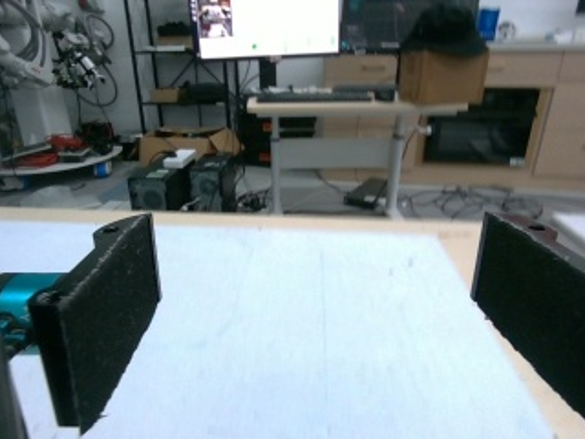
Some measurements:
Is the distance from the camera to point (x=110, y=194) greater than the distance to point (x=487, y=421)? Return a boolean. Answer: True
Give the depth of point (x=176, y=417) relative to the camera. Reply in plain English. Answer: Roughly 0.22 metres from the viewpoint.
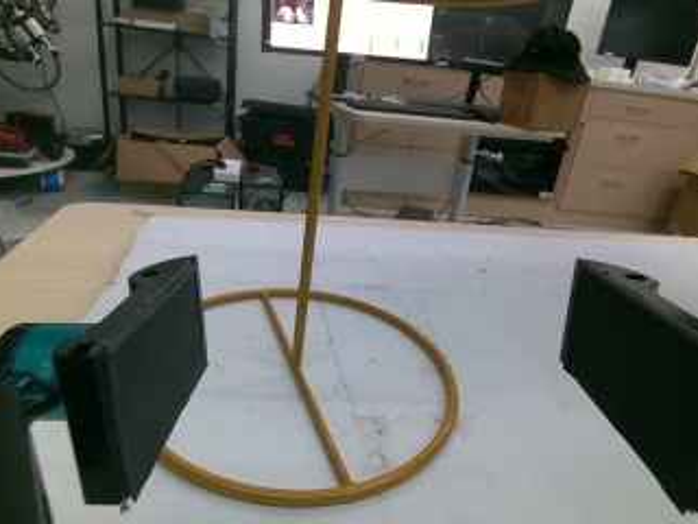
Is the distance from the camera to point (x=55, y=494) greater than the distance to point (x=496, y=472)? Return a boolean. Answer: False
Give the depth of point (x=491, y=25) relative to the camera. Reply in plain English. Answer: Roughly 1.86 metres from the viewpoint.
